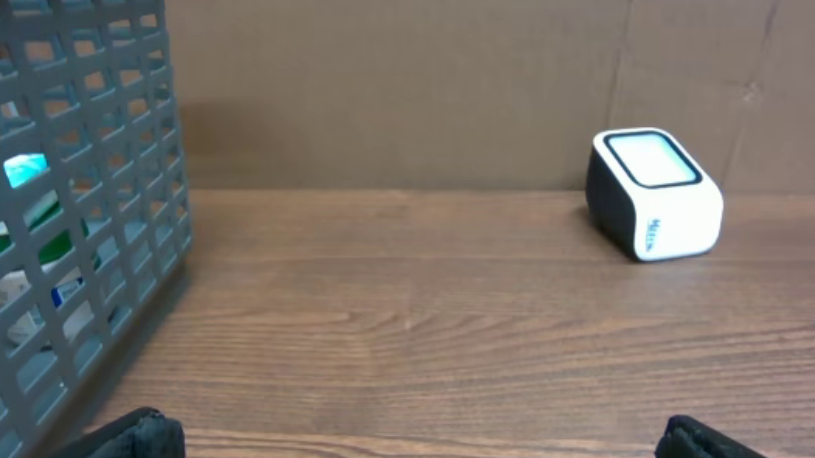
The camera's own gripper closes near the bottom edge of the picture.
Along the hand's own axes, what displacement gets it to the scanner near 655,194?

Right 21.4 cm / down 7.3 cm / forward 35.5 cm.

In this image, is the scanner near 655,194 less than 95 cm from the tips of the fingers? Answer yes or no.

Yes.

